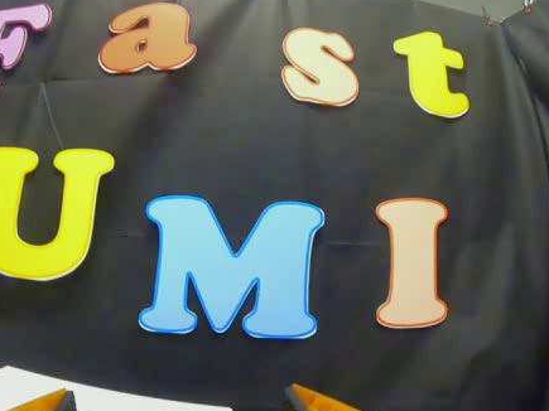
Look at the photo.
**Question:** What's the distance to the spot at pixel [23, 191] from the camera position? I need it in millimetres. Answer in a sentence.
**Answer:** The spot at pixel [23, 191] appears at a camera distance of 711 mm.

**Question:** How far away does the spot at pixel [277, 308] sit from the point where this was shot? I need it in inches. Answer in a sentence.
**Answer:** In camera coordinates, the spot at pixel [277, 308] has a depth of 28.4 in.

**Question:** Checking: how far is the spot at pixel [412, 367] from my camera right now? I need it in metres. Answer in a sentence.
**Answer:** Seen from the camera, the spot at pixel [412, 367] lies at a depth of 0.708 m.

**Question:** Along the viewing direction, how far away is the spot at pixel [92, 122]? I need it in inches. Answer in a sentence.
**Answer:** Relative to the camera, the spot at pixel [92, 122] sits at a depth of 29.9 in.

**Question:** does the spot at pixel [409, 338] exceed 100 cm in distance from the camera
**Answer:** No

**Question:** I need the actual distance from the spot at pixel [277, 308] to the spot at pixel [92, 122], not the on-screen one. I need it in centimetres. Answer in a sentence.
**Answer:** The distance separating the spot at pixel [277, 308] and the spot at pixel [92, 122] is roughly 55.9 cm.

